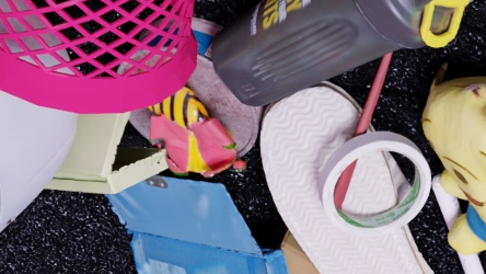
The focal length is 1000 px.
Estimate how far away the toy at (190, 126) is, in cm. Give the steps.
Endpoints: (184, 86), (240, 169)
Real size ~ 8.4 cm
Apparent size = sqrt((240 - 184)**2 + (169 - 86)**2) = 100 px
Depth = focal length * real size / apparent size = 1000 * 8.4 / 100 = 84.0 cm
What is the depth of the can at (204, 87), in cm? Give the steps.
Endpoints: (220, 25), (145, 137)
Real size ~ 11.6 cm
Apparent size = sqrt((220 - 145)**2 + (137 - 25)**2) = 135 px
Depth = focal length * real size / apparent size = 1000 * 11.6 / 135 = 85.9 cm
